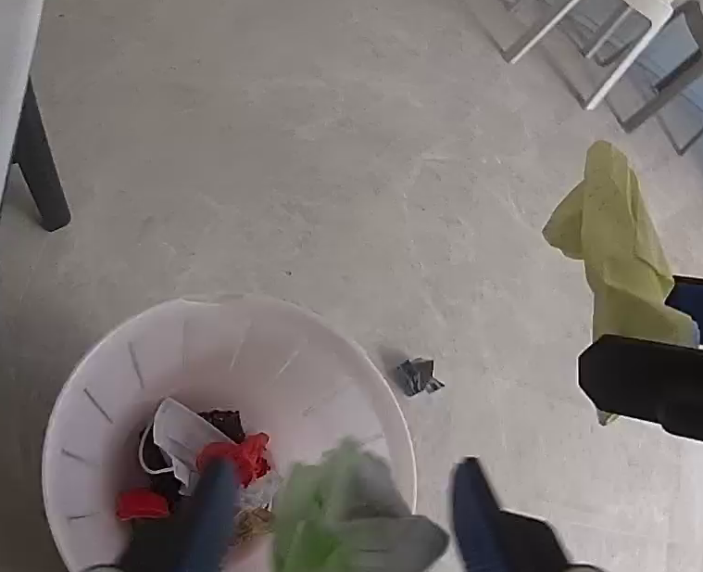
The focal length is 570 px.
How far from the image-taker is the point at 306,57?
123.4cm

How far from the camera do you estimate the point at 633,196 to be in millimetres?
125

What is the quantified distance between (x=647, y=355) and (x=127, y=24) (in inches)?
50.87

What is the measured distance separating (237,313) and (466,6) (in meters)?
1.485

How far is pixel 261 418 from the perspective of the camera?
1.847 ft

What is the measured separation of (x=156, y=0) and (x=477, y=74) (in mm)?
828

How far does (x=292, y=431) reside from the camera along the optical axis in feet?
1.750

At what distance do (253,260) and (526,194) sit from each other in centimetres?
69.1

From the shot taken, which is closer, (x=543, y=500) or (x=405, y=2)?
(x=543, y=500)

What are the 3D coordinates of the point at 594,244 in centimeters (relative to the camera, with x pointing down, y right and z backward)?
(-1.0, 5.6, -12.4)

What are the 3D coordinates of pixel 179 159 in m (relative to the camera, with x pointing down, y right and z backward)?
(-0.241, -0.321, -1.023)

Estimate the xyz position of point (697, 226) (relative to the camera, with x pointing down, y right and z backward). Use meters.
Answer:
(-0.213, 1.107, -1.584)

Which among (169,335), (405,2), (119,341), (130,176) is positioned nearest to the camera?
(119,341)

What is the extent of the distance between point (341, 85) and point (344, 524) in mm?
1243

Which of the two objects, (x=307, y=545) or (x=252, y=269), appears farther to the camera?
(x=252, y=269)

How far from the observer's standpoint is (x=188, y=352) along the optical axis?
0.453 meters

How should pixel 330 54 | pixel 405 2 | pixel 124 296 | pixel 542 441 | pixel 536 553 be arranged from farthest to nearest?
pixel 405 2, pixel 330 54, pixel 542 441, pixel 124 296, pixel 536 553

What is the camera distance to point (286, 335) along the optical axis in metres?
0.425

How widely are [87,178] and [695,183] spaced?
1.805 m

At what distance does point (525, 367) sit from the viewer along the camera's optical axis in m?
1.124

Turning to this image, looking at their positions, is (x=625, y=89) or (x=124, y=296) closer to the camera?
(x=124, y=296)

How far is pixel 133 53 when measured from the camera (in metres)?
1.083

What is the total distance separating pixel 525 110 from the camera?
1439 millimetres
